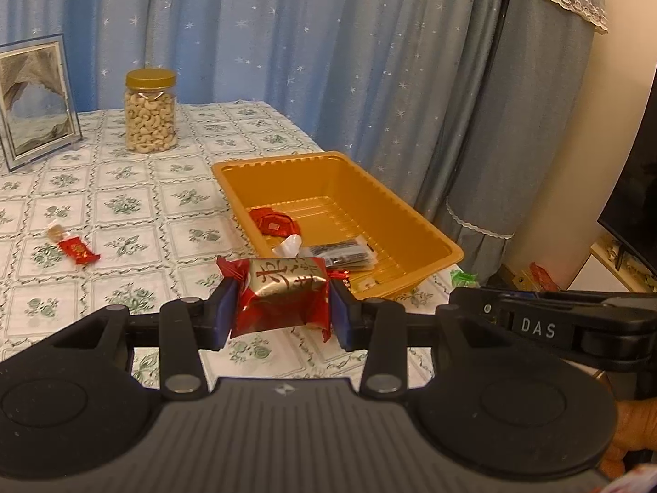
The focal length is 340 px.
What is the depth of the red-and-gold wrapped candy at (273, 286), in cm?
15.1
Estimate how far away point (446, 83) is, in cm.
117.4
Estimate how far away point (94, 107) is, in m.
0.770
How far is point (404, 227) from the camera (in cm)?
41.3
